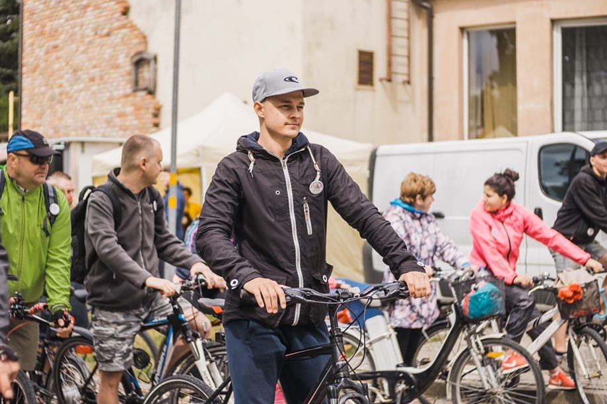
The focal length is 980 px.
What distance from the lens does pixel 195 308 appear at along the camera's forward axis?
547 centimetres

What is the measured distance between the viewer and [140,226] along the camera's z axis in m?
5.56

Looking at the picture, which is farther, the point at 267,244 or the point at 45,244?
the point at 45,244

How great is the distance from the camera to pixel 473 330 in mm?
6046

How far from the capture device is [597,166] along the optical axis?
7.99 meters

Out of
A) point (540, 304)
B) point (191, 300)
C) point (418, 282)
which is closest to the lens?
point (418, 282)

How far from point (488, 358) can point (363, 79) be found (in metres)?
11.7

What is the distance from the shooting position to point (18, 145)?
5.37m

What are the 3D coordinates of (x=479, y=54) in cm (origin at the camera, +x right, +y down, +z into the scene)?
(309, -258, 1720)

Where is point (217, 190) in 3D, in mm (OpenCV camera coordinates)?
(-319, -42, 3648)

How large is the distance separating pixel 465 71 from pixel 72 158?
695 cm

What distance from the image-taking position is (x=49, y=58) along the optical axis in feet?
69.1

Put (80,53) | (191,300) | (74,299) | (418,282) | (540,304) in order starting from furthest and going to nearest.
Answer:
(80,53) > (540,304) > (74,299) > (191,300) > (418,282)

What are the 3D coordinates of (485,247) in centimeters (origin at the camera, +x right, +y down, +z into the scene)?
(126, 32, 681)

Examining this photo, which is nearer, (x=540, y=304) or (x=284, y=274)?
(x=284, y=274)

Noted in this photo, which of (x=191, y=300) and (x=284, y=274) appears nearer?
(x=284, y=274)

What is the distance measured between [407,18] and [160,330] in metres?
12.9

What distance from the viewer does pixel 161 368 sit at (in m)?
5.76

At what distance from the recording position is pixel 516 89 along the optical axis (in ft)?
54.6

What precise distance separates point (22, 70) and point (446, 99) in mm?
9847

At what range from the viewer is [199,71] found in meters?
18.0

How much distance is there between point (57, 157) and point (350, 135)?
502cm

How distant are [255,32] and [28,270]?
477 inches
